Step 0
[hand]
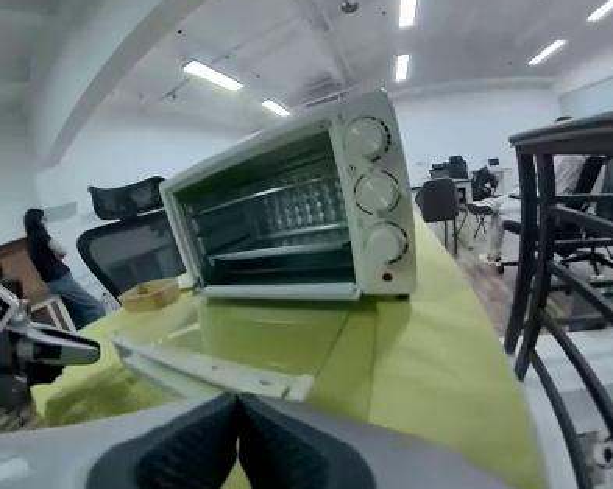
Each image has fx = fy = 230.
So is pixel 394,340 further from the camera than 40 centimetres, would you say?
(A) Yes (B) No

(B) No

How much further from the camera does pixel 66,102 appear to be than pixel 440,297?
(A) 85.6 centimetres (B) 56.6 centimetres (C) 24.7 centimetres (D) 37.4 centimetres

(A) 85.6 centimetres

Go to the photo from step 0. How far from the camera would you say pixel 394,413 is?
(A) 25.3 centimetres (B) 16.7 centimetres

(B) 16.7 centimetres

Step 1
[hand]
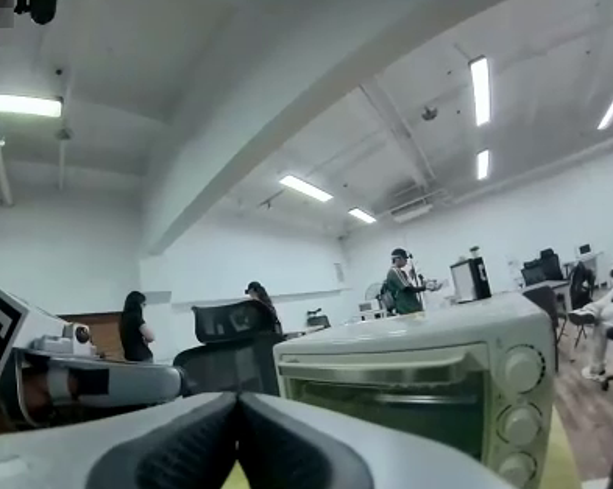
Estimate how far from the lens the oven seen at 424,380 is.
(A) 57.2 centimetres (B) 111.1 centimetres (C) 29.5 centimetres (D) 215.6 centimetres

(C) 29.5 centimetres

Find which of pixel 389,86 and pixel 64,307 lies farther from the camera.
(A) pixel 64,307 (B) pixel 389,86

(B) pixel 389,86

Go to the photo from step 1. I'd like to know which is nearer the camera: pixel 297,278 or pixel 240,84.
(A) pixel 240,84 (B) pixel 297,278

(A) pixel 240,84

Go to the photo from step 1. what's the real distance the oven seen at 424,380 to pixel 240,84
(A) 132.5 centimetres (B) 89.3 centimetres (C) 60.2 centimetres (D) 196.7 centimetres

(D) 196.7 centimetres

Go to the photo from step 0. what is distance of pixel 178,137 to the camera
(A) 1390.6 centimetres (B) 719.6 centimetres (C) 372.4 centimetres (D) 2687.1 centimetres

(C) 372.4 centimetres

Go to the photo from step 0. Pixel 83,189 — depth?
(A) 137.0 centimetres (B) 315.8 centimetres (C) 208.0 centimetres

(C) 208.0 centimetres

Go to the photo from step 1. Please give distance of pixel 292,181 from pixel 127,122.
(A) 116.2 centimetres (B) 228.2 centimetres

(B) 228.2 centimetres

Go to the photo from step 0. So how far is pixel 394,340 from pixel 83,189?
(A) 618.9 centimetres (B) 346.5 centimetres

(B) 346.5 centimetres

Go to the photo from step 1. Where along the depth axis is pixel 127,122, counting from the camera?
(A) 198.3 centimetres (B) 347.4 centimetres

(A) 198.3 centimetres

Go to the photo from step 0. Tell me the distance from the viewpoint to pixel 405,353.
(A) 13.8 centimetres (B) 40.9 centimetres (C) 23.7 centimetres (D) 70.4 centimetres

(C) 23.7 centimetres

